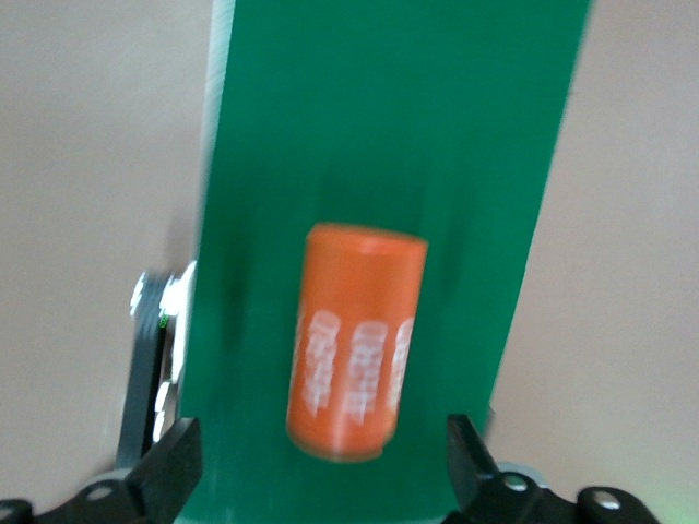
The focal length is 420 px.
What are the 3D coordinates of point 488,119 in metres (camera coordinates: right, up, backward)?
(0.057, 0.062, -0.178)

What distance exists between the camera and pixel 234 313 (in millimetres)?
177

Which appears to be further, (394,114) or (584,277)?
(584,277)

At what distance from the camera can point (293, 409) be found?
15.8 centimetres

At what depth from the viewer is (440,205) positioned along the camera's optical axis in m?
0.183

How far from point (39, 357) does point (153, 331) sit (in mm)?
85

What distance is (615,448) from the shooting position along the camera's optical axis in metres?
0.336

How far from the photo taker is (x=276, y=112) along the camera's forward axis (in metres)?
0.163

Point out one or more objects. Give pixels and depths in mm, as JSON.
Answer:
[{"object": "orange cylinder", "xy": [354, 340], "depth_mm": 140}]

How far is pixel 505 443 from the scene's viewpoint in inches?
12.22

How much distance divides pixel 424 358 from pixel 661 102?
9.55 inches

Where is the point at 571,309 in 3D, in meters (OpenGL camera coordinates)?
(0.155, -0.030, -0.298)

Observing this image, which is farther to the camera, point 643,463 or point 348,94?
point 643,463

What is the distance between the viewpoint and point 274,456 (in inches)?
7.70

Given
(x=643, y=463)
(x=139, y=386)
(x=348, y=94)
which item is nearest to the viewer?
(x=348, y=94)

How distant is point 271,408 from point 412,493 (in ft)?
0.297

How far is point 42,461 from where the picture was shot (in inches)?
9.46

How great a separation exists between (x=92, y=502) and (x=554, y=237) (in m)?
0.279
